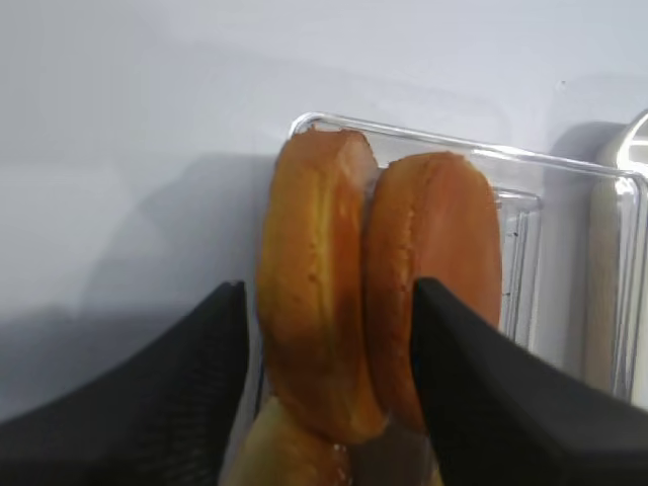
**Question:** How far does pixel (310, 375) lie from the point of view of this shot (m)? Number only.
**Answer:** 0.117

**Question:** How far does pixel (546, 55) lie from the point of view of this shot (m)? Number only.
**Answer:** 0.228

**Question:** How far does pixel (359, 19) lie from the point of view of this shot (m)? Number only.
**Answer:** 0.209

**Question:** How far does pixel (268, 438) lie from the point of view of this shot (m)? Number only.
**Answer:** 0.134

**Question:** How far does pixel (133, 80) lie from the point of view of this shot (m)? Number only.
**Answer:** 0.190

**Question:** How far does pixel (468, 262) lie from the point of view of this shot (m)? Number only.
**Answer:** 0.162

